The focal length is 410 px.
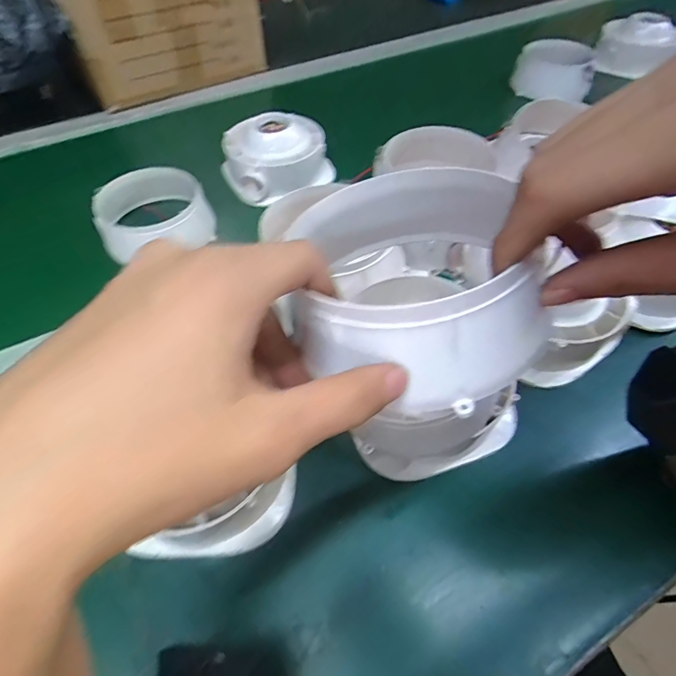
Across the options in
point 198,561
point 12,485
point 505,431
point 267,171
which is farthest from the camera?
point 267,171

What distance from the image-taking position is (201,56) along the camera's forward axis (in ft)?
2.23

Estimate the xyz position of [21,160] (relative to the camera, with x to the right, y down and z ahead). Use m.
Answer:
(-0.689, -0.386, 0.900)

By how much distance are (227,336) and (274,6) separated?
53.56 inches

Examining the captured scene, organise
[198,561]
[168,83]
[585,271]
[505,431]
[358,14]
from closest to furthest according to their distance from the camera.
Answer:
1. [585,271]
2. [198,561]
3. [505,431]
4. [168,83]
5. [358,14]

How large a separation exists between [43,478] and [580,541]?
1.242ft

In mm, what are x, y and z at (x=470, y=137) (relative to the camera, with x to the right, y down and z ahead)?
(136, -207, 425)

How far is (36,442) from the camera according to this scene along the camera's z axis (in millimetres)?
90

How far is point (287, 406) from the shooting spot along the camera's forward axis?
0.12 metres

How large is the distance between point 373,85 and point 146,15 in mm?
554

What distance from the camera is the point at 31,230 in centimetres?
99.1

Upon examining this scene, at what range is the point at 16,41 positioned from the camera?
547 millimetres

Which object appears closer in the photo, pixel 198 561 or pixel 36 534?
pixel 36 534

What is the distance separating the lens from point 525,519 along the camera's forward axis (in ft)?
1.16

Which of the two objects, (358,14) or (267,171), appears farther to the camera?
(358,14)

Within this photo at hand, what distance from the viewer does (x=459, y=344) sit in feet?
0.50

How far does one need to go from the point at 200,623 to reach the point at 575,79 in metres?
0.84

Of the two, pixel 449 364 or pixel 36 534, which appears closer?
pixel 36 534

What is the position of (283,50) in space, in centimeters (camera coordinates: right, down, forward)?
(-16.3, -85.4, 122.8)

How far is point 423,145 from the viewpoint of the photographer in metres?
0.43

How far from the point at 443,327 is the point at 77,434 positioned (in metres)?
0.11

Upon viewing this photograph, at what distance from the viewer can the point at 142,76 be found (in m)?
0.65

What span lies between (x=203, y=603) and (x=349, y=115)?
1.07m
